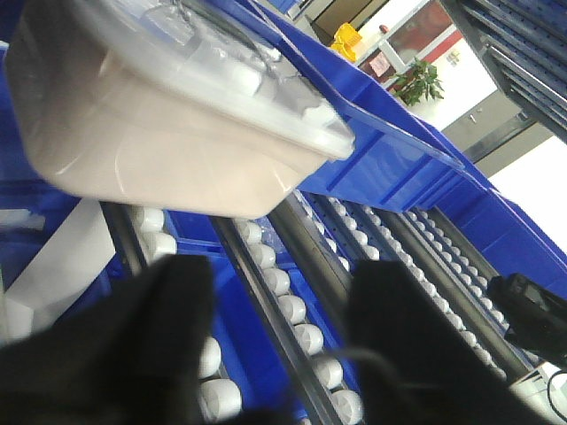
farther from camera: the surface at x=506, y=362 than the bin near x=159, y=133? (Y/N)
Y
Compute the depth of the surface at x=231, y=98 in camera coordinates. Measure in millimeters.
~294 millimeters
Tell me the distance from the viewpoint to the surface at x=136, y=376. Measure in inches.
~3.0 inches
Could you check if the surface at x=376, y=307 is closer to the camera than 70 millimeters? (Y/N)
N
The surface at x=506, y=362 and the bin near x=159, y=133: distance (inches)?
~31.2 inches
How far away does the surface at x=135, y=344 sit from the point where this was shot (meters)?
~0.083 meters
